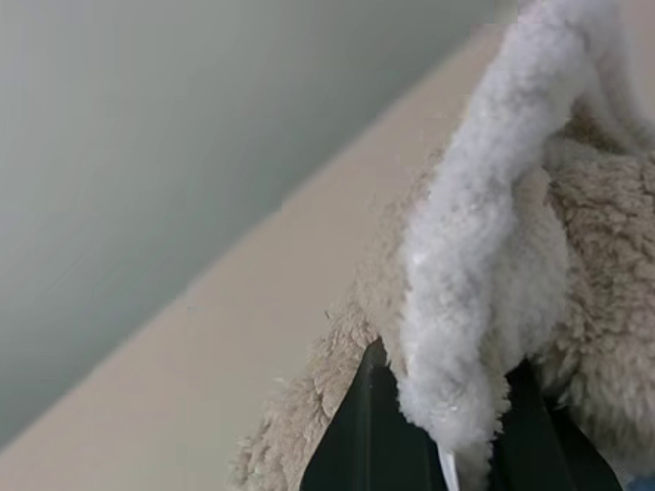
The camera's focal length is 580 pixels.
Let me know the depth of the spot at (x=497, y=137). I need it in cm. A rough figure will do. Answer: That's 6 centimetres.
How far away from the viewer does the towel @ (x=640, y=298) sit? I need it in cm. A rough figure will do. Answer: Its depth is about 7 centimetres.
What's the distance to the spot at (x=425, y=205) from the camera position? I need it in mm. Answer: Its depth is about 66 millimetres.
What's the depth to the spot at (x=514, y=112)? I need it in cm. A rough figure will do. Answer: Close to 6 centimetres.
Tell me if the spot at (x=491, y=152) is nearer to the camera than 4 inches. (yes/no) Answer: Yes.
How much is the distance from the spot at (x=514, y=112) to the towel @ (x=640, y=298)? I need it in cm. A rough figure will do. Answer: It's about 3 centimetres.
